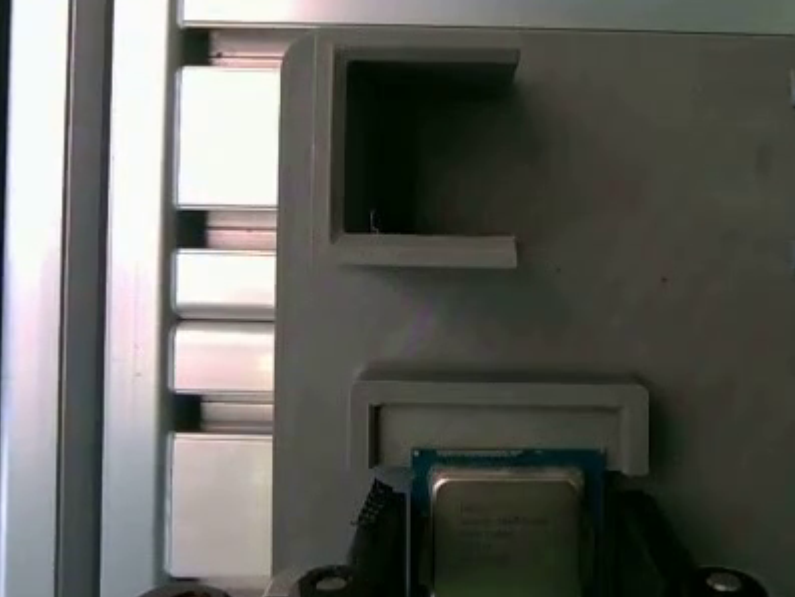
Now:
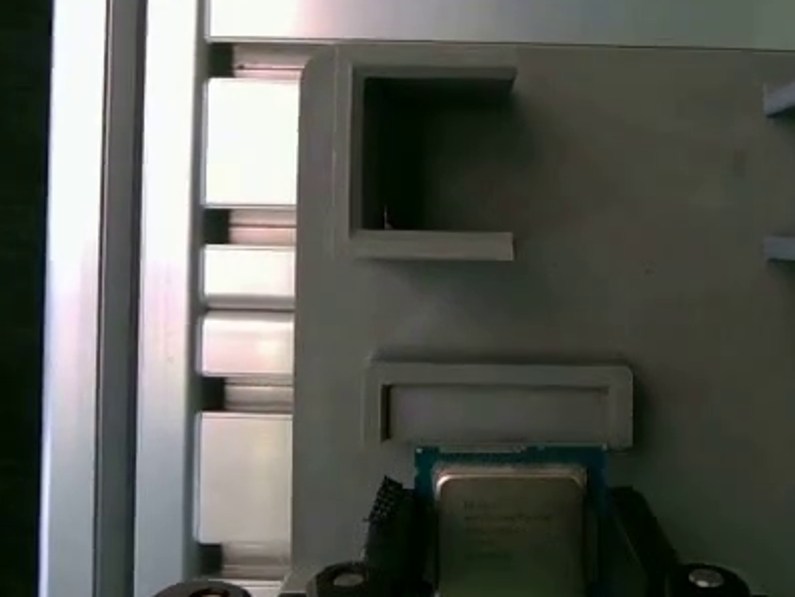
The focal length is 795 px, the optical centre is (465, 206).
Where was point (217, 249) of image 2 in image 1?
[191, 254]
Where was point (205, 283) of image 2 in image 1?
[177, 291]
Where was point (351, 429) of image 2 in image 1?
[337, 452]
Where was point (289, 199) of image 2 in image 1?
[270, 199]
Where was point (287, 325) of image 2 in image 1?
[267, 337]
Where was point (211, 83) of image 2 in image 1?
[184, 72]
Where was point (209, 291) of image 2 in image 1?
[181, 300]
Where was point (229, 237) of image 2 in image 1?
[205, 241]
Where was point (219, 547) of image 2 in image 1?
[193, 580]
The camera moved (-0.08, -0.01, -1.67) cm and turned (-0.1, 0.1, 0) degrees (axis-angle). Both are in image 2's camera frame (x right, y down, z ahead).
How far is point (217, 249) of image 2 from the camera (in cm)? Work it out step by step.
In image 1: (191, 254)
Lens distortion: small
With the camera's turn undone = (191, 254) rotated by (0.1, -0.1, 0) degrees = (189, 253)
Shift in x = 189 - 217 = -28 px
Pixels from centre = 189 - 465 = -276 px
Depth = (focal length · move right - pixels from centre · move ahead) / shift = (795 · (-0.08) - (-276) · (-1.67)) / (-28) = (-63.6 - 460.92) / (-28) = -524.52 / (-28) = 18.7 cm
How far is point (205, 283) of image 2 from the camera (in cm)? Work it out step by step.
In image 1: (177, 291)
Lens distortion: small
With the camera's turn undone = (177, 291) rotated by (0.1, -0.1, 0) degrees = (175, 290)
Shift in x = 175 - 205 = -30 px
Pixels from centre = 175 - 465 = -290 px
Depth = (focal length · move right - pixels from centre · move ahead) / shift = (795 · (-0.08) - (-290) · (-1.67)) / (-30) = (-63.6 - 484.3) / (-30) = -547.9 / (-30) = 18.3 cm
